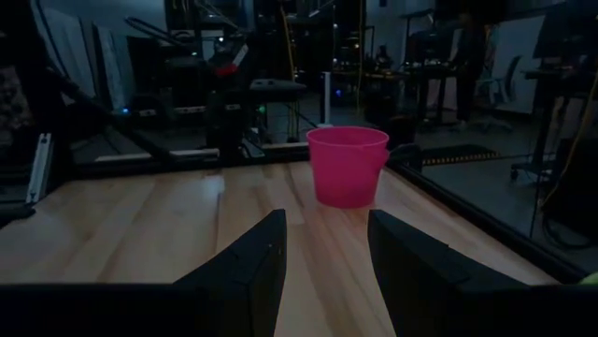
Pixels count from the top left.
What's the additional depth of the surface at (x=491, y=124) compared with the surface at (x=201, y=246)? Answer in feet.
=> I'd say 14.3 feet.
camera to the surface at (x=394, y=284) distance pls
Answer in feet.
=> It's 0.3 feet away.
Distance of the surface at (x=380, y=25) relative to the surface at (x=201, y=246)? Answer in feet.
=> About 17.0 feet apart.
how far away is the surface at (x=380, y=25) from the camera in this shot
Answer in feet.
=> The depth is 15.7 feet.
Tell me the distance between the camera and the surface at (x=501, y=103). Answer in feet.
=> About 15.1 feet.
